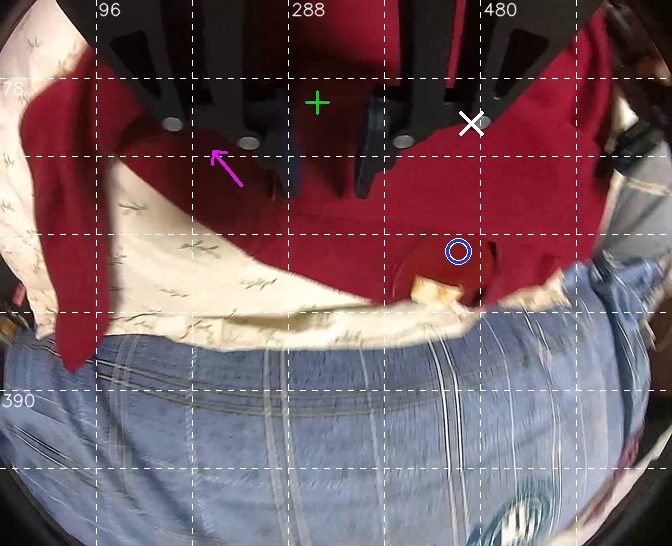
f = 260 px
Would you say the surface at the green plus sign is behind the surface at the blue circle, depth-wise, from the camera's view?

Nope.

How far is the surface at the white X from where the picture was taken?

2.5 inches.

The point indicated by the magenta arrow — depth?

4.3 inches.

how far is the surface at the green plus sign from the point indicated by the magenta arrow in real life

2.1 inches.

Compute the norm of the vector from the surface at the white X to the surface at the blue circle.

5.7 inches.

